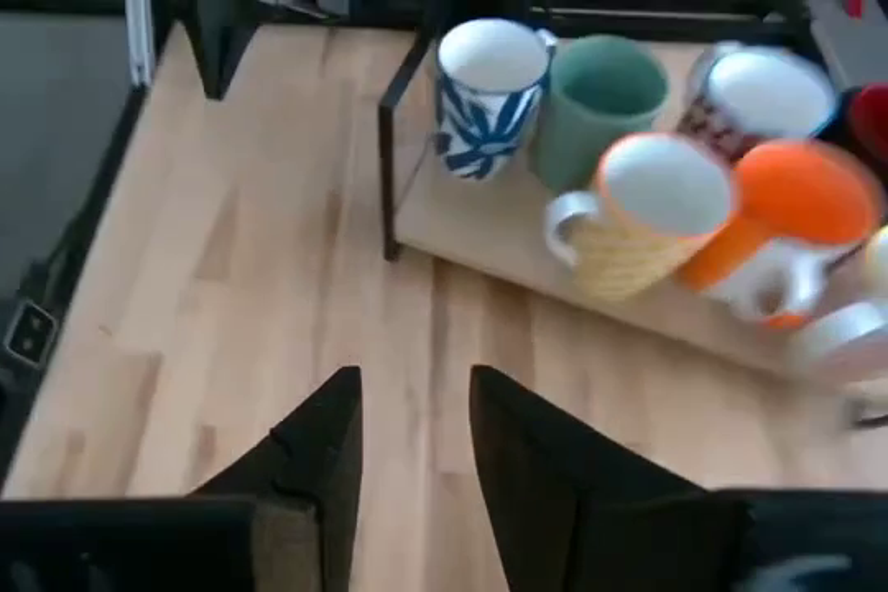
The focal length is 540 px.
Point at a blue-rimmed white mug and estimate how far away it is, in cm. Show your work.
Location: (495, 55)
Edges: (435, 87), (535, 110)
Size in pixels = √((535 - 435)² + (110 - 87)²) = 103 px
True size ≈ 7.5 cm
Depth = focal length × true size / size in pixels = 540 × 7.5 / 103 = 39.3 cm
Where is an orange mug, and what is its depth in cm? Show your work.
Location: (809, 189)
Edges: (737, 315), (834, 147)
Size in pixels = √((834 - 737)² + (315 - 147)²) = 194 px
True size ≈ 12.8 cm
Depth = focal length × true size / size in pixels = 540 × 12.8 / 194 = 35.6 cm
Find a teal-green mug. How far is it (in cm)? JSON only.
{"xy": [609, 84], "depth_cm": 42.8}
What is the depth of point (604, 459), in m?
0.067
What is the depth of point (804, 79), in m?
0.379
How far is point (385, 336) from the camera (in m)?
0.453
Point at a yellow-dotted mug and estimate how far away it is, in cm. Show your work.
Location: (660, 206)
Edges: (597, 168), (684, 260)
Size in pixels = √((684 - 597)² + (260 - 168)²) = 127 px
True size ≈ 8.0 cm
Depth = focal length × true size / size in pixels = 540 × 8.0 / 127 = 34.0 cm
